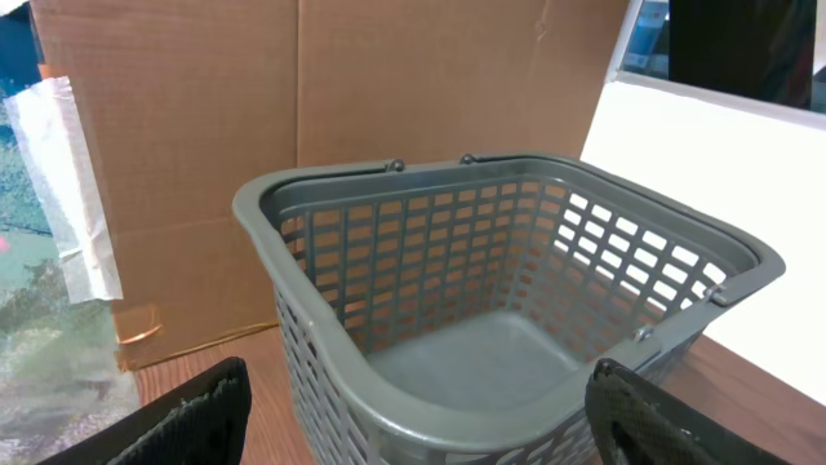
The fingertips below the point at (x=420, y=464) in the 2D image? no
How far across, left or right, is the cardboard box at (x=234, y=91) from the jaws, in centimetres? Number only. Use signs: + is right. -18.3
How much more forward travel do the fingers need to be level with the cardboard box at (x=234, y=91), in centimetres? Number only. 36.7
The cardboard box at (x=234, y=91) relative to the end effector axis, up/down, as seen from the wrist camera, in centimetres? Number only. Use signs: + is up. 1.6
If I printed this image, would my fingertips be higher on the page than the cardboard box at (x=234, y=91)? no
